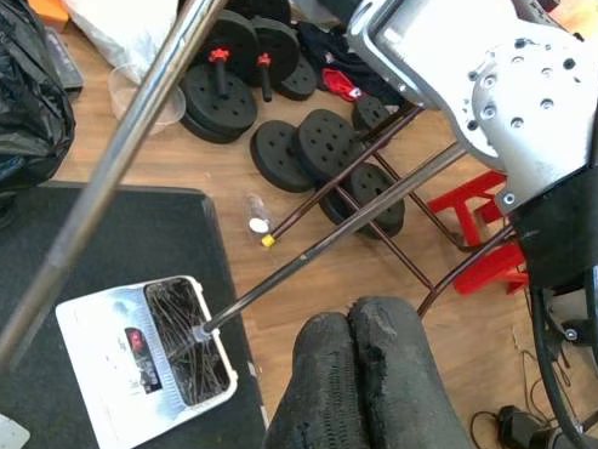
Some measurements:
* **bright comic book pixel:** not in frame
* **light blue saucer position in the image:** light blue saucer not visible
* **nearest to cam (the point at <347, 185>|the white dustpan at <151, 363>):** the white dustpan at <151, 363>
